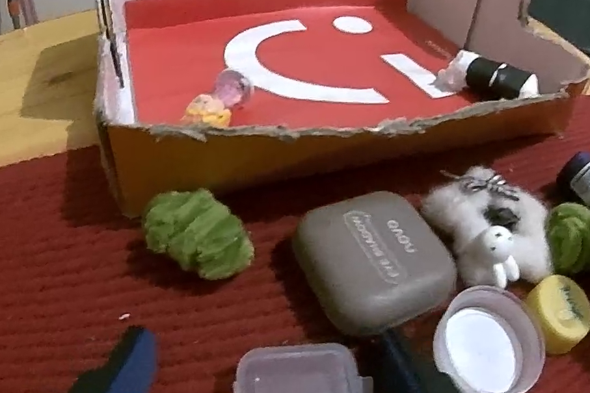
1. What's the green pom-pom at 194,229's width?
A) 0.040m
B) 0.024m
B
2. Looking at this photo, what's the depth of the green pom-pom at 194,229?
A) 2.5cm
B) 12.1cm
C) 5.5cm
B
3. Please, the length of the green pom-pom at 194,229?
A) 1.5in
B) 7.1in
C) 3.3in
A
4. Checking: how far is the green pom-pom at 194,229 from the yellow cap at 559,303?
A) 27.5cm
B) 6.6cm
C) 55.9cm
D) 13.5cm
D
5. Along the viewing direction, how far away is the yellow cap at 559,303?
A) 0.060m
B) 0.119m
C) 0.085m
B
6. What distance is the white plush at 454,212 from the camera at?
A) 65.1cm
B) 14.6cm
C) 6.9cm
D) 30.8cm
B
